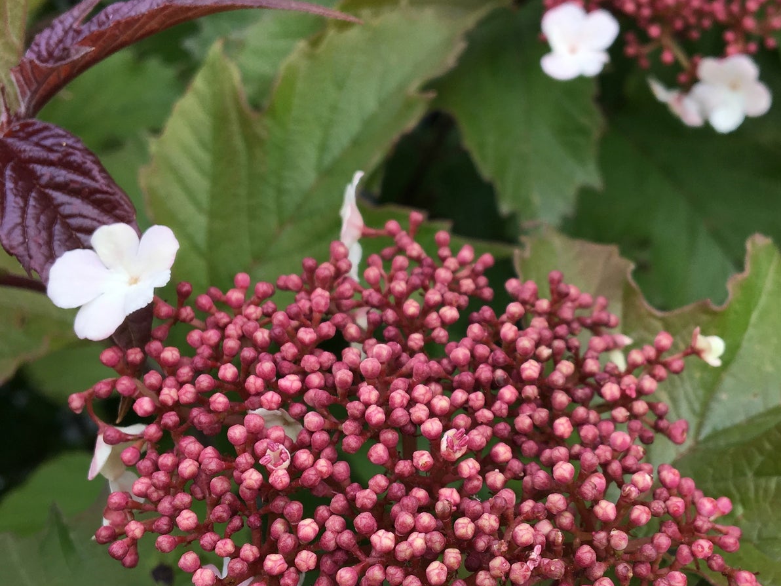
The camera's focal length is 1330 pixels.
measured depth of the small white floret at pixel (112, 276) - 17 cm
